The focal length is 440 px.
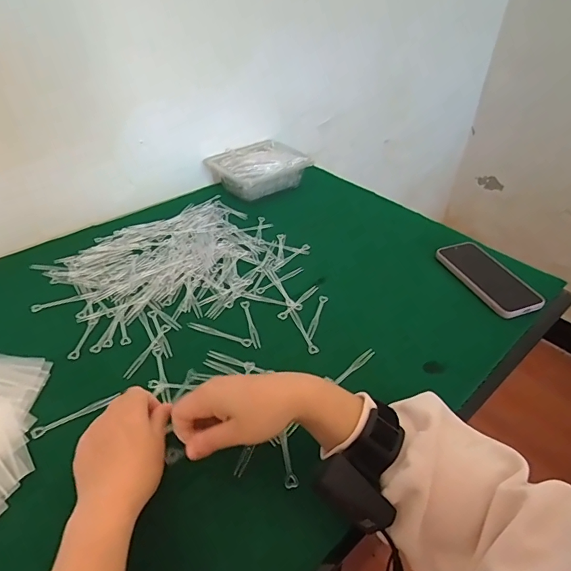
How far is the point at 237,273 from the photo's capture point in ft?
2.10

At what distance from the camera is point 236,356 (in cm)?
52.0

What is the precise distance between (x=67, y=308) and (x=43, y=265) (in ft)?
0.38

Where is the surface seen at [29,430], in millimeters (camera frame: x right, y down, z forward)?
(-251, 142, 437)

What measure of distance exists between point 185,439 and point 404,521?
7.68 inches

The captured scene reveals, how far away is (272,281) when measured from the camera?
63.0cm

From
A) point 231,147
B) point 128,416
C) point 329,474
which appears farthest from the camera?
point 231,147

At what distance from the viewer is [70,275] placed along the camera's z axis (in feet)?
2.04

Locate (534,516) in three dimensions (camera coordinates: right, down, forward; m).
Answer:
(0.181, 0.168, 0.320)

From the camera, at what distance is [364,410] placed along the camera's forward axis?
0.38m

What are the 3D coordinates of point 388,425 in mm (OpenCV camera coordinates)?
(88, 119, 374)

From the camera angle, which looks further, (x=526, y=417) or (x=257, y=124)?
(x=526, y=417)

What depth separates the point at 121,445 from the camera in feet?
1.17

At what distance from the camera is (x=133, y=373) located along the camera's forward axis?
0.50 meters

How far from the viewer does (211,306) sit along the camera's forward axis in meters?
0.59

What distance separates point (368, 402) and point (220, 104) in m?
0.64

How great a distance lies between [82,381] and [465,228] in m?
1.56

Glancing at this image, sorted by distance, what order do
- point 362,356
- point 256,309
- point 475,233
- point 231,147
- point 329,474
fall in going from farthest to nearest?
point 475,233, point 231,147, point 256,309, point 362,356, point 329,474

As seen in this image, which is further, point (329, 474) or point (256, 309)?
point (256, 309)

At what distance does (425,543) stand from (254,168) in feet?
2.00

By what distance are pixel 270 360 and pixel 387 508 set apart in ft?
0.69

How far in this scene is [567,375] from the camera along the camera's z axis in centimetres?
141.7

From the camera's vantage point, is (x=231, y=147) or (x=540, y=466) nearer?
(x=231, y=147)
